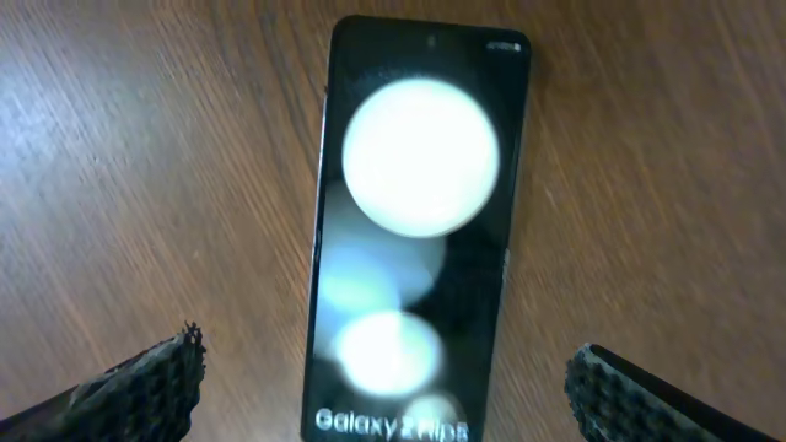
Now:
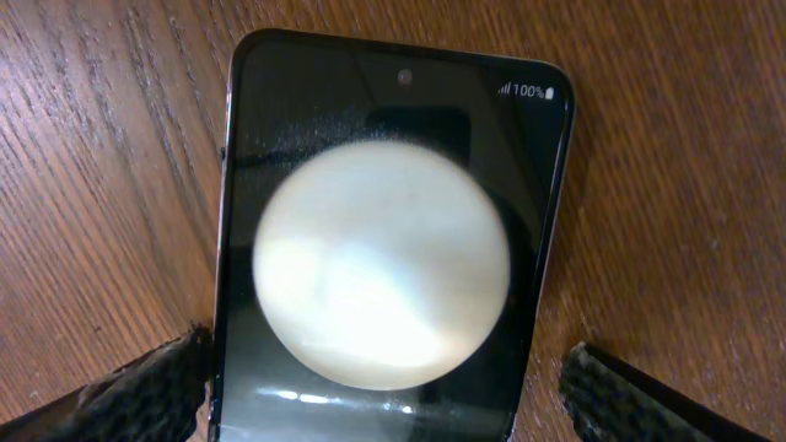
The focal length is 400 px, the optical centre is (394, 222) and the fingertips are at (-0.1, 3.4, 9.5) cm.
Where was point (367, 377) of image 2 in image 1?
[410, 226]
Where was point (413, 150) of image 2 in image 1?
[437, 81]
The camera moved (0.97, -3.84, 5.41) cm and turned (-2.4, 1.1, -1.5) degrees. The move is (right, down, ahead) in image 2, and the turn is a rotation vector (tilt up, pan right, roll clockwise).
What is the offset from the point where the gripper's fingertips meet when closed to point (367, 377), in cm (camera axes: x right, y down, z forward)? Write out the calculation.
In image 1: (410, 226)
Lens distortion: small
Corrected for the turn = (410, 226) rotated by (2.4, -1.1, 1.5) degrees = (402, 210)
Shift in y = 210 − 377 = -167 px
Pixels from centre = 210 − 222 = -12 px
Depth = (focal length × move down − pixels from centre × move ahead) ÷ shift = (400 × (-3.84) − (-12) × 5.41) ÷ (-167) = (-1536 − (-64.92)) ÷ (-167) = -1471.08 ÷ (-167) = 8.8 cm
Right of the camera = (x − centre x) × depth ÷ focal length = (367 − 394) × 8.8 ÷ 400 = -0.6 cm
Down from the camera = (y − centre y) × depth ÷ focal length = (377 − 222) × 8.8 ÷ 400 = 3.4 cm
From the fingertips = (right, down, depth) − fingertips = (-0.6, 3.4, 8.8) − (-0.1, 3.4, 9.5) = (-0.5, 0.0, -0.7) cm
Would closing now pinch that exact spot? yes
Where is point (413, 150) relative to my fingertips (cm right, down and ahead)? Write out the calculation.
In image 1: (437, 81)
Lens distortion: small
Corrected for the turn = (437, 81) rotated by (2.4, -1.1, 1.5) degrees = (434, 63)
Shift in y = 63 − 150 = -87 px
Pixels from centre = 63 − 222 = -159 px
Depth = (focal length × move down − pixels from centre × move ahead) ÷ shift = (400 × (-3.84) − (-159) × 5.41) ÷ (-87) = (-1536 − (-860.19)) ÷ (-87) = -675.81 ÷ (-87) = 7.8 cm
Right of the camera = (x − centre x) × depth ÷ focal length = (413 − 394) × 7.8 ÷ 400 = 0.4 cm
Down from the camera = (y − centre y) × depth ÷ focal length = (150 − 222) × 7.8 ÷ 400 = -1.4 cm
From the fingertips = (right, down, depth) − fingertips = (0.4, -1.4, 7.8) − (-0.1, 3.4, 9.5) = (0.5, -4.8, -1.7) cm
Would closing now pinch that exact spot? no
